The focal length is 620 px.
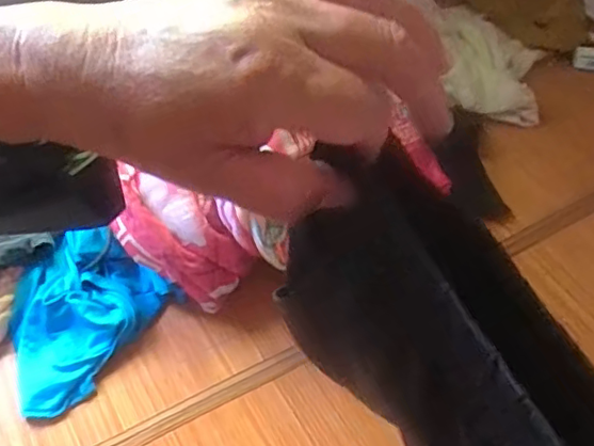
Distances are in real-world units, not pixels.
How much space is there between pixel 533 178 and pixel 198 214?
0.576 metres

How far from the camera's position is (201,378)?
0.743 metres

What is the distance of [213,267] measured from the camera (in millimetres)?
755

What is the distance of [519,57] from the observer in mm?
1187

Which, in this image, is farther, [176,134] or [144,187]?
[144,187]

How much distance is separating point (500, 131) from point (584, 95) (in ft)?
0.697

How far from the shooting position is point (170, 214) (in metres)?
0.750

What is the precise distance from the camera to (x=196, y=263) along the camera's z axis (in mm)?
741

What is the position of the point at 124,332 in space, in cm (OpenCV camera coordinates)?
(-21.1, 13.3, 74.4)

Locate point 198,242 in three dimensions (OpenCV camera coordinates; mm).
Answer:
(-120, 24, 751)

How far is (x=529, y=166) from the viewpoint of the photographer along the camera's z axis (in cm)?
103.6

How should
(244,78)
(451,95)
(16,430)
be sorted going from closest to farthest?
(244,78), (16,430), (451,95)

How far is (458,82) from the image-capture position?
3.340 ft

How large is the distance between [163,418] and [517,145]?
728mm

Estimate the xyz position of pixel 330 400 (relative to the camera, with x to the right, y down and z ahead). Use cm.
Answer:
(3.9, 21.1, 73.7)

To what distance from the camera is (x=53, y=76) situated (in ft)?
0.658

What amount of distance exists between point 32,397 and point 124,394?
10.1 centimetres

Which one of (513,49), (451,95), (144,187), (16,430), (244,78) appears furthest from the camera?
(513,49)

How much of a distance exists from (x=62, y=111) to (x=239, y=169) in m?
0.065

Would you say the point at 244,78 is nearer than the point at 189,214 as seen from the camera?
Yes

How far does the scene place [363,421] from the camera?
0.723 meters

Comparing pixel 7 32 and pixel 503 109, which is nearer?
pixel 7 32

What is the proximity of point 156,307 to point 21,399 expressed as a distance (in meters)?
0.191
